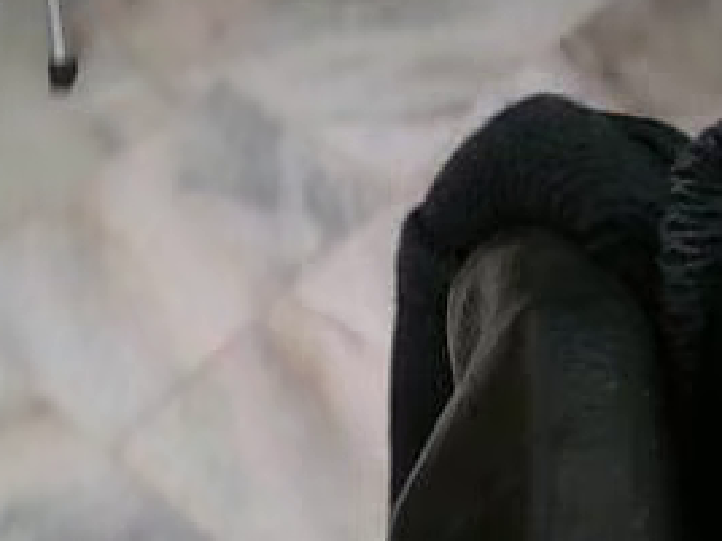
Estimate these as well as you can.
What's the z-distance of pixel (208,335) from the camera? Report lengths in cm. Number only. 99.4
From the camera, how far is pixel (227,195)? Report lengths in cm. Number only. 110.0
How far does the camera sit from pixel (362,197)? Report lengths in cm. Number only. 106.7
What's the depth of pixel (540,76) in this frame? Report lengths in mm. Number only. 1139
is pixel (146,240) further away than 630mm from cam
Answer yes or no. Yes
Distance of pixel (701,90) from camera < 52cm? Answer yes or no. No
